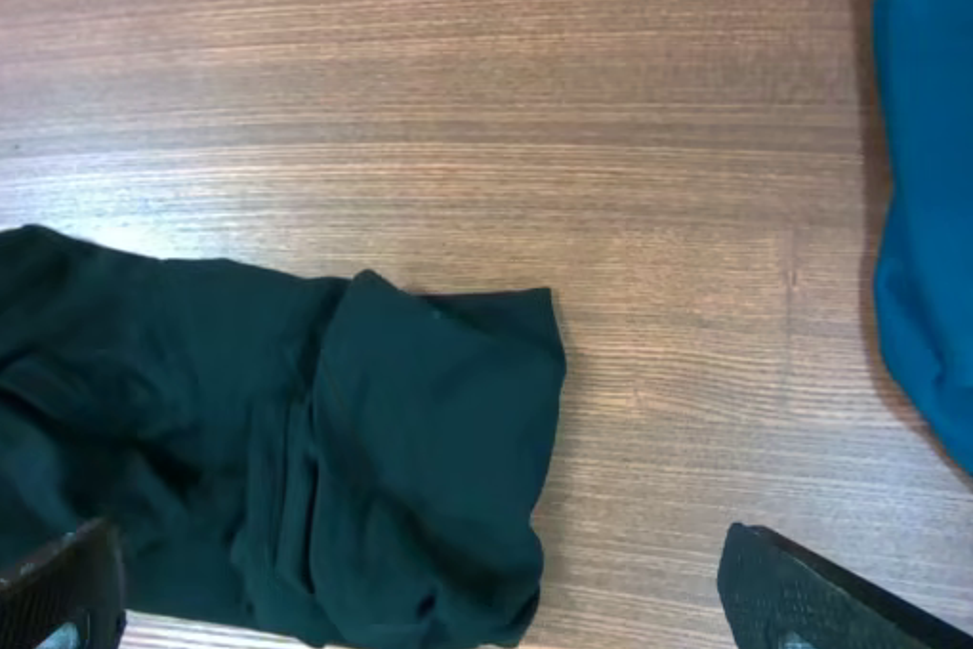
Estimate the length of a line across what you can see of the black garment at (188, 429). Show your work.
Actual span ≈ 19.2 cm
Endpoints: (166, 613), (209, 263)
Apparent span = √((209 − 166)² + (613 − 263)²) = 353 px
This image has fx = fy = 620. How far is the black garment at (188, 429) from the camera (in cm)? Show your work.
Depth = focal length × actual span ÷ apparent span = 620 × 19.2 ÷ 353 = 33.7 cm
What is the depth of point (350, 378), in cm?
32.1
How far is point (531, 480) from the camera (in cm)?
30.9
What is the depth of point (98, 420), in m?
0.34
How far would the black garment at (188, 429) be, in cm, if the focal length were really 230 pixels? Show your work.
Depth = focal length × actual span ÷ apparent span = 230 × 19.2 ÷ 353 = 12.5 cm
